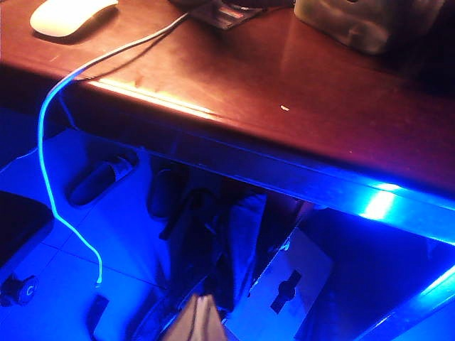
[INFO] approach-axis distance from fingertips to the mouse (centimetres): 32.4
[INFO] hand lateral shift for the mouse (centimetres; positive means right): -18.6
